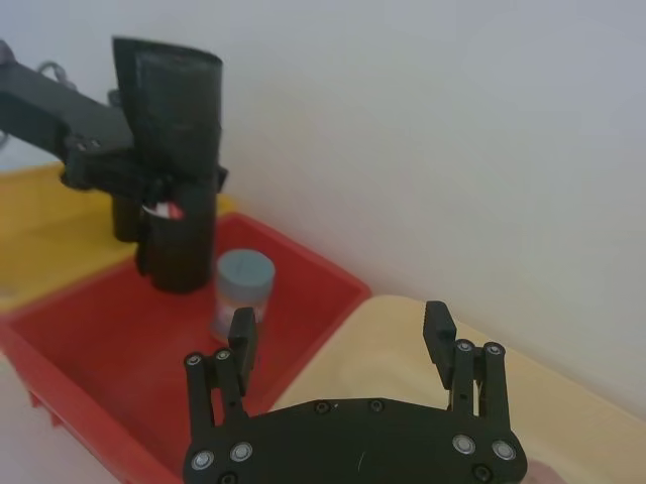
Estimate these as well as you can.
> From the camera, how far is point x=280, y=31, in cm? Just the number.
36.8
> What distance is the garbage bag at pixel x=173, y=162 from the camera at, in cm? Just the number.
23.1
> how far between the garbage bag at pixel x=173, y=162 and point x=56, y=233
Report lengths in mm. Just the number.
281
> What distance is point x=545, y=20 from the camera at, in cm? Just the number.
27.0
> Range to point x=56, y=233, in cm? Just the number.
42.4
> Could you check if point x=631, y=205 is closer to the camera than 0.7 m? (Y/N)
Y
